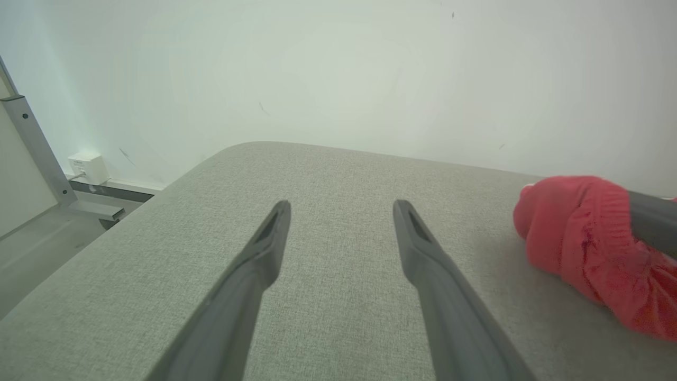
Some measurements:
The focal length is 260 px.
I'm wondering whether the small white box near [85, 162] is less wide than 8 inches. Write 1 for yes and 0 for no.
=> 1
